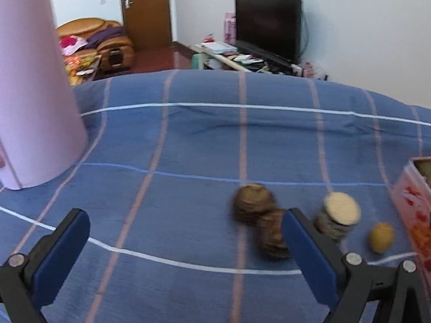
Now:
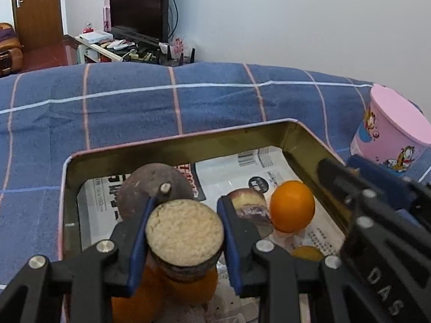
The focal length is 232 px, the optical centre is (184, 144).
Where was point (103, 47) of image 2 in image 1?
[230, 59]
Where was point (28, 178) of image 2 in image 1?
[344, 173]
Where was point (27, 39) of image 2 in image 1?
[135, 40]
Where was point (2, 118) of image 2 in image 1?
[307, 115]
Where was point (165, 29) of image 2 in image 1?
[296, 51]
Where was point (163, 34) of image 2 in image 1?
[295, 55]
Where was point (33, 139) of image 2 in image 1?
[340, 141]
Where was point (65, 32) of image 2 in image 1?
[175, 39]
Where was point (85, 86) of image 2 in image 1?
[371, 107]
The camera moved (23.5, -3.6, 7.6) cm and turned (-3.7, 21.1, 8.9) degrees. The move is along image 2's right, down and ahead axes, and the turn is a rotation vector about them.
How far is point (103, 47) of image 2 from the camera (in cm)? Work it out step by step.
Same point in image 1: (230, 59)
Lens distortion: too large to triangulate
Depth by eye ≈ 160.4 cm
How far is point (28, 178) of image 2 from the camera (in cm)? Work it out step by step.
Same point in image 1: (344, 173)
Lens distortion: too large to triangulate
Depth by eye ≈ 17.9 cm
